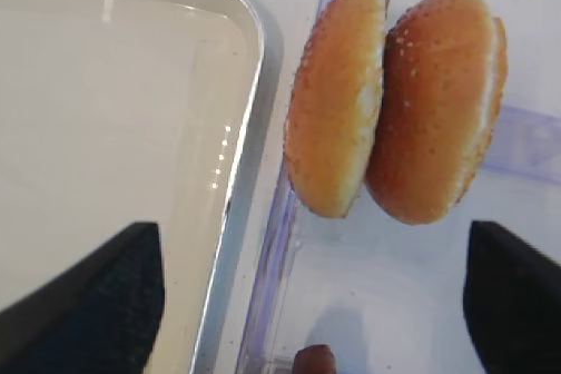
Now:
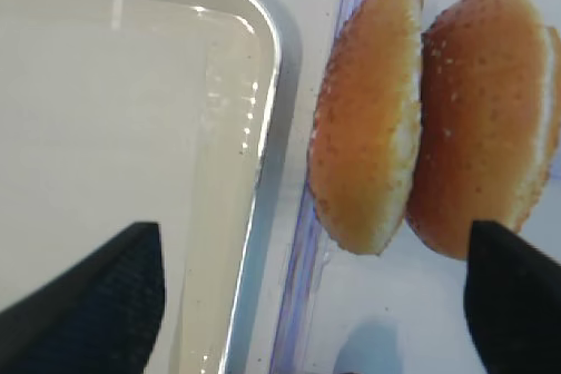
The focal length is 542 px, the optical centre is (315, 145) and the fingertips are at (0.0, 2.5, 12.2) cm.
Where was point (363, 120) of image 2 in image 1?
[333, 84]
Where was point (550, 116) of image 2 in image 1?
[492, 87]
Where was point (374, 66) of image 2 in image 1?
[344, 39]
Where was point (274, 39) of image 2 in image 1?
[258, 34]
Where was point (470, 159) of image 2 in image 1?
[425, 125]
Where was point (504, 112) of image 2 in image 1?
[454, 84]
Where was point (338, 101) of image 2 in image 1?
[312, 71]
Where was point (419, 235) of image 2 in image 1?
[381, 204]
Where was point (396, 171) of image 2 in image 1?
[361, 128]
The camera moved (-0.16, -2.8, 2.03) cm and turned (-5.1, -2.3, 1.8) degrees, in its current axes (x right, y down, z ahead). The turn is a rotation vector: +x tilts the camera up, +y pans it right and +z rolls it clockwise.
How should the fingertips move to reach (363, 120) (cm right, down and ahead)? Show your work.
In image 1: (333, 84)
Lens distortion: small
With the camera's turn undone = (333, 84) rotated by (5.1, 2.3, -1.8) degrees = (353, 33)
Disparity in y = 33 − 120 = -87 px
Pixels from centre = 33 − 145 = -112 px
Depth = (focal length × move down − pixels from centre × move ahead) / disparity = (542 × (-2.8) − (-112) × 2.03) / (-87) = (-1517.6 − (-227.36)) / (-87) = -1290.24 / (-87) = 14.8 cm
Right of the camera = (x − centre x) × depth / focal length = (363 − 315) × 14.8 / 542 = 1.3 cm
Down from the camera = (y − centre y) × depth / focal length = (120 − 145) × 14.8 / 542 = -0.7 cm
Offset = (right, down, depth) − fingertips = (1.3, -0.7, 14.8) − (0.0, 2.5, 12.2) = (1.3, -3.2, 2.6) cm
Would closing now pinch that exact spot? no
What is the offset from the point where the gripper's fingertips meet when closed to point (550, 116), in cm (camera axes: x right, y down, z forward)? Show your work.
In image 1: (492, 87)
Lens distortion: small
With the camera's turn undone = (492, 87) rotated by (5.1, 2.3, -1.8) degrees = (516, 30)
Disparity in y = 30 − 116 = -86 px
Pixels from centre = 30 − 145 = -115 px
Depth = (focal length × move down − pixels from centre × move ahead) / disparity = (542 × (-2.8) − (-115) × 2.03) / (-86) = (-1517.6 − (-233.45)) / (-86) = -1284.15 / (-86) = 14.9 cm
Right of the camera = (x − centre x) × depth / focal length = (550 − 315) × 14.9 / 542 = 6.5 cm
Down from the camera = (y − centre y) × depth / focal length = (116 − 145) × 14.9 / 542 = -0.8 cm
Offset = (right, down, depth) − fingertips = (6.5, -0.8, 14.9) − (0.0, 2.5, 12.2) = (6.5, -3.3, 2.7) cm
Would closing now pinch that exact spot? no
